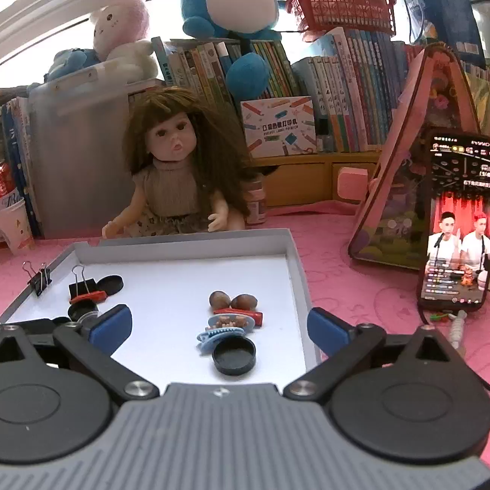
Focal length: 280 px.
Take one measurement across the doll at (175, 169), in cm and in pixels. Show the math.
Actual size ≈ 17.3 cm
Edges: (124, 158), (242, 185)
Size in pixels = √((242 - 124)² + (185 - 158)²) = 121 px
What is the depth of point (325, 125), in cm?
40.9
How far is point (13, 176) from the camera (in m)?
0.436
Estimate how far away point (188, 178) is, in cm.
37.4
